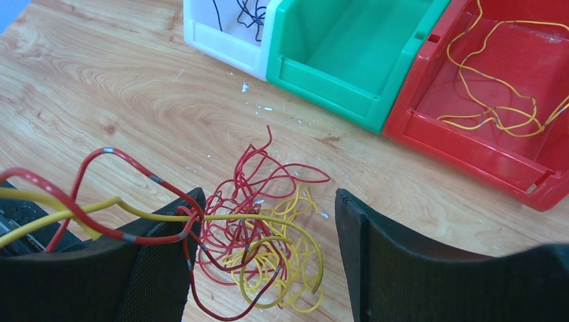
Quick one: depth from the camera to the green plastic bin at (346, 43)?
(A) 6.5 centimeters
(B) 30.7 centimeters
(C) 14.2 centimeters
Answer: B
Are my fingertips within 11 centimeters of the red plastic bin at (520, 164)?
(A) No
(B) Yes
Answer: A
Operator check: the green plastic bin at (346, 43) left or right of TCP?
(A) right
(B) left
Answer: A
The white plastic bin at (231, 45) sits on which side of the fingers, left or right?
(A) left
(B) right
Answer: A
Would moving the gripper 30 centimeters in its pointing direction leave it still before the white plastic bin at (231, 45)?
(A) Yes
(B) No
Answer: B
